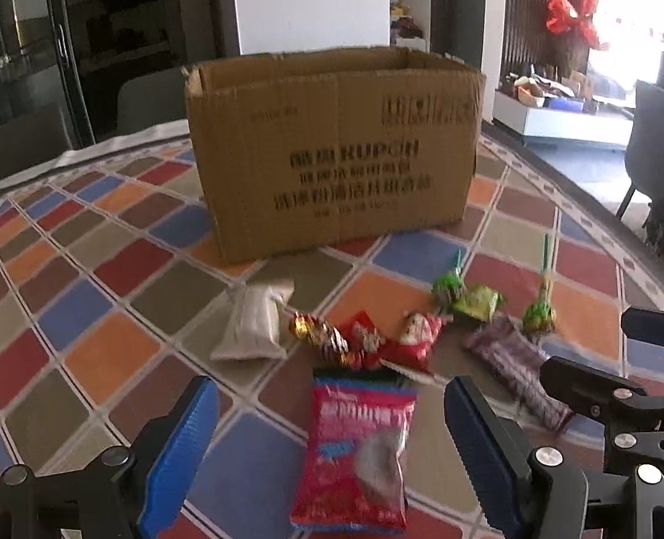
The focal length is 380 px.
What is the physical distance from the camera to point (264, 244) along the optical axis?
0.313m

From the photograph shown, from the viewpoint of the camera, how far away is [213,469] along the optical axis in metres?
0.183

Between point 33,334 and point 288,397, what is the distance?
0.248 m

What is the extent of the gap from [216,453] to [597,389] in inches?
7.63

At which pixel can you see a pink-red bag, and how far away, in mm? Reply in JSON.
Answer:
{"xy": [358, 459], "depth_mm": 163}

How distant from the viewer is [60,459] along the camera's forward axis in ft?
0.581

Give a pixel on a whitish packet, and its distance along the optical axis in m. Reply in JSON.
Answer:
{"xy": [253, 320], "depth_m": 0.237}

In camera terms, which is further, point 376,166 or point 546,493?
point 376,166

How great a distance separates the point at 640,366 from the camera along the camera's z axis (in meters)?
0.211

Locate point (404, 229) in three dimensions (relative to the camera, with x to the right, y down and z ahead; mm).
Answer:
(66, -37, 342)

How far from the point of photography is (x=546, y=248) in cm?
32.5

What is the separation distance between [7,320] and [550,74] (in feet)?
9.674

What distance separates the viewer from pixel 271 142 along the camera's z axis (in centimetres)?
25.5

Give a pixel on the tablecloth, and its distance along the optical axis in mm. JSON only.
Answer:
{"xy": [46, 320], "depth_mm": 274}

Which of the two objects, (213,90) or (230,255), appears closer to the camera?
(230,255)

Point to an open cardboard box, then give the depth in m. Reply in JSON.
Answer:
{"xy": [336, 153], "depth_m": 0.275}

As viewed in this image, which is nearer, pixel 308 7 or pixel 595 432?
pixel 595 432

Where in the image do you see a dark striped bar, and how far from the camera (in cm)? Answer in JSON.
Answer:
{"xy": [515, 375], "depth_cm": 21.3}

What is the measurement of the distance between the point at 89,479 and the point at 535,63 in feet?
9.765

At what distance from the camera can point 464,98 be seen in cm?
26.6

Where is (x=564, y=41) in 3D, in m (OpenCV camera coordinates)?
(1.638, -1.637, 1.954)

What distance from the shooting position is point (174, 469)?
76 mm
